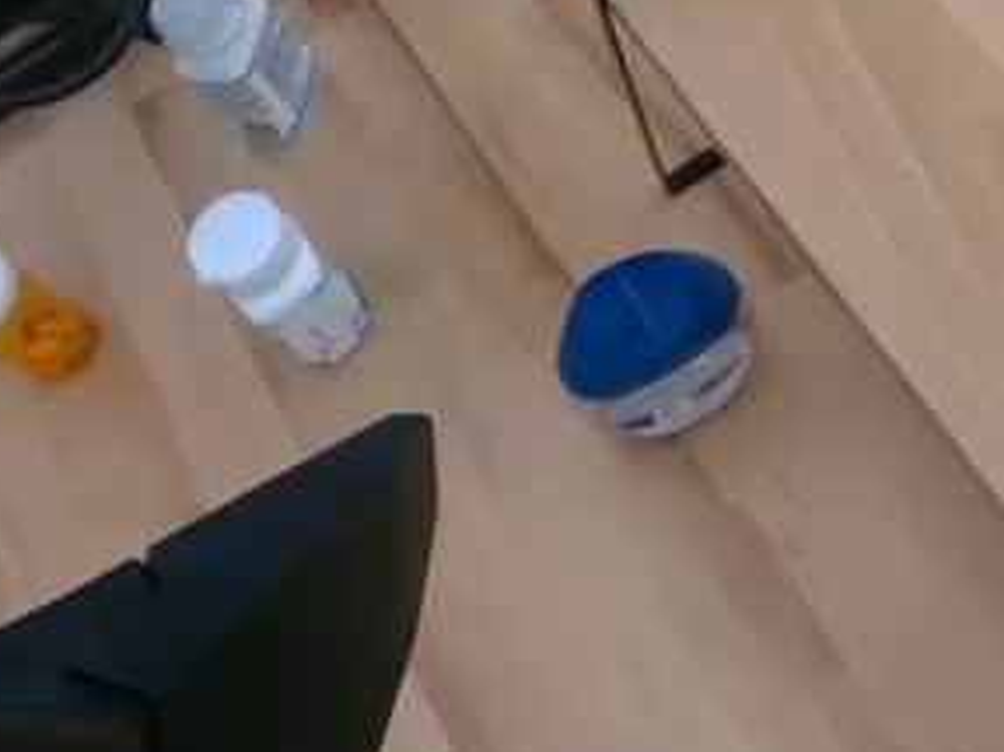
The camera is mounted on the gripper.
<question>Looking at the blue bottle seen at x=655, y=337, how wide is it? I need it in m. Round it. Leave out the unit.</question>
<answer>0.07</answer>
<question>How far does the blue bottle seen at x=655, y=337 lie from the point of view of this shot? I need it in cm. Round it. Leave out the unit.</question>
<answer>39</answer>
